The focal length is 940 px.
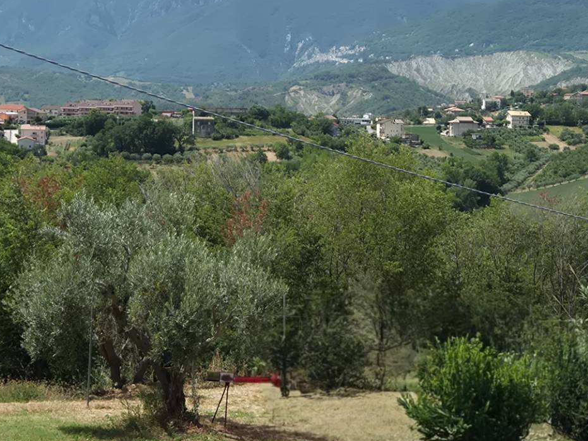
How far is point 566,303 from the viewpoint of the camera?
118 feet

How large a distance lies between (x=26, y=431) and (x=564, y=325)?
21.2 m

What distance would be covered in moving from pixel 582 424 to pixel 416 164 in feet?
70.7

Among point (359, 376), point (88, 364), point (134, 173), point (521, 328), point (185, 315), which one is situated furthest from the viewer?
point (134, 173)

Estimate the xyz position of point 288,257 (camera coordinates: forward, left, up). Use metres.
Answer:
(29.60, 0.15, -1.14)

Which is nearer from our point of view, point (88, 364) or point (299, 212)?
point (88, 364)

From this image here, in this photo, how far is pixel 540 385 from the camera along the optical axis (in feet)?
66.3

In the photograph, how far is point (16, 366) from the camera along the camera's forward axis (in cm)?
2794

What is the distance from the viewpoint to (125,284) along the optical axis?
713 inches

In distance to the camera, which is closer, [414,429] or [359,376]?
[414,429]

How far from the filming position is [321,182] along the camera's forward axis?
3605cm

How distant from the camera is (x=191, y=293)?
17.0 metres

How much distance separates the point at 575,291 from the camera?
36.7 metres

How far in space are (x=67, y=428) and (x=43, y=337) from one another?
8.76 feet

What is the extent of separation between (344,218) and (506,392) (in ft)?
53.0

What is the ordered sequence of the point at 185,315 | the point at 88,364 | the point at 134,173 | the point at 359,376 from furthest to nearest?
the point at 134,173
the point at 359,376
the point at 88,364
the point at 185,315

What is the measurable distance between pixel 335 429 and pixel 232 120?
718 centimetres

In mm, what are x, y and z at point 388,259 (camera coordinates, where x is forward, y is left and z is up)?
(32950, -3355, -1376)

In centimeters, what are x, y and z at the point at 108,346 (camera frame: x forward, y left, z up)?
(2055, 395, -268)

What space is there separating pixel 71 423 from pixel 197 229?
48.4 feet

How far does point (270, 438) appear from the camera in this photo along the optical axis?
19.0 m

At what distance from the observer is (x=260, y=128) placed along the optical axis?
1900 cm
